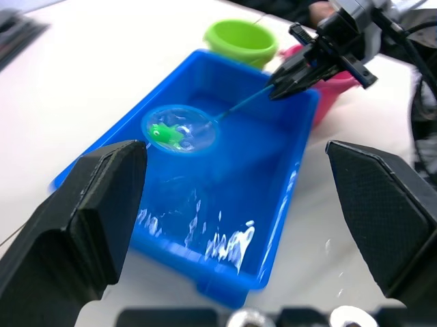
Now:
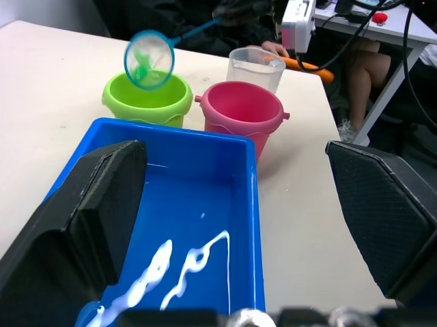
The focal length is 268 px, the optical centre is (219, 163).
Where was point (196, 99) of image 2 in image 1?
[280, 52]
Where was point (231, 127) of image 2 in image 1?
hidden
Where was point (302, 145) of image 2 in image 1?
[371, 119]
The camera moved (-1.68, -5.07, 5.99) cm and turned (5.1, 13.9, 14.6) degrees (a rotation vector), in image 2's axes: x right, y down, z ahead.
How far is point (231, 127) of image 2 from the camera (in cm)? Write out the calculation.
Match in image 1: hidden, so can't triangulate
Estimated depth ≈ 31.9 cm
